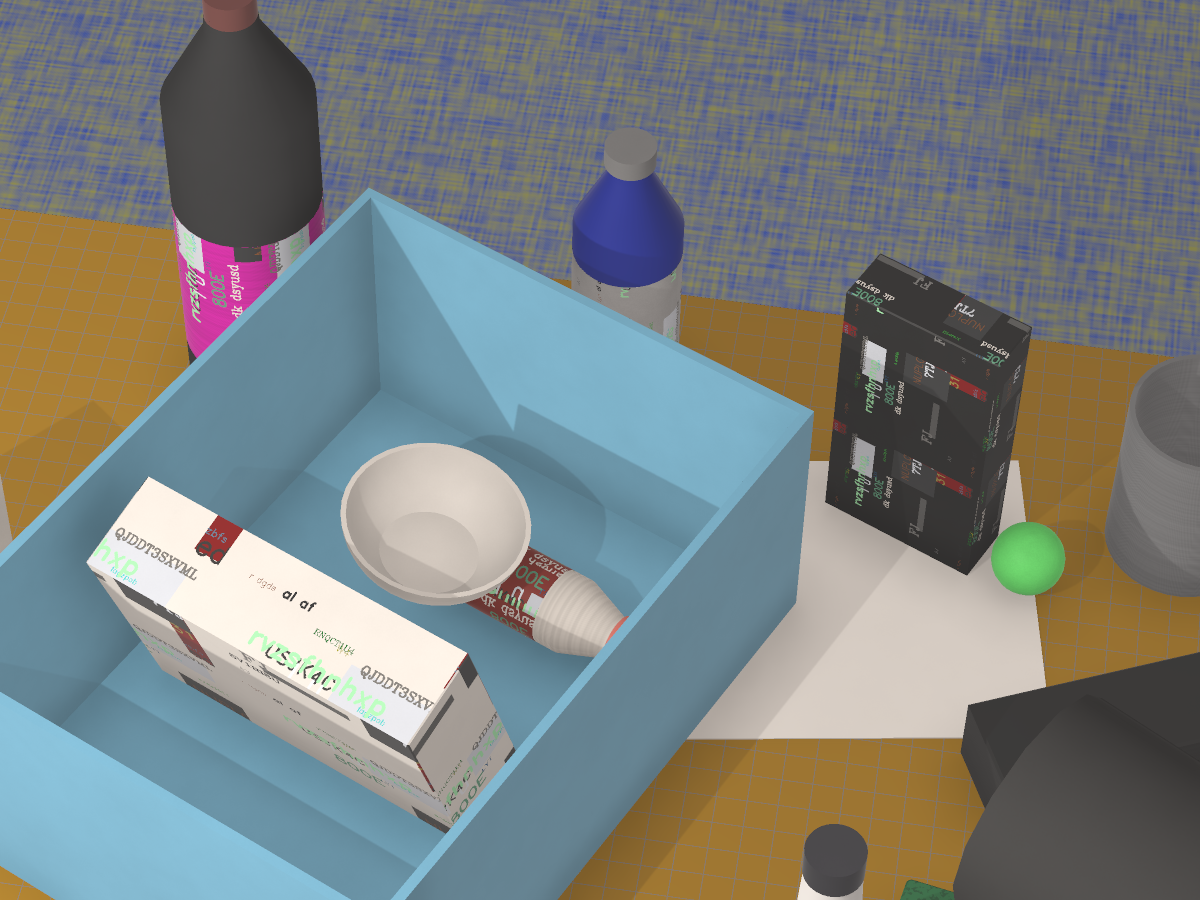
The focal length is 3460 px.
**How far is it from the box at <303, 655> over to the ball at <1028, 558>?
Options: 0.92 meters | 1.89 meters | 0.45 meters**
0.45 meters

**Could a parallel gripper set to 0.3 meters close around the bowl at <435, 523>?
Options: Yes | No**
Yes

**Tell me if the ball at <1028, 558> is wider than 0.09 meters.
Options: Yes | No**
No

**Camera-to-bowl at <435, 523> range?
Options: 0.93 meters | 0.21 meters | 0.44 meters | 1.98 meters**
1.98 meters

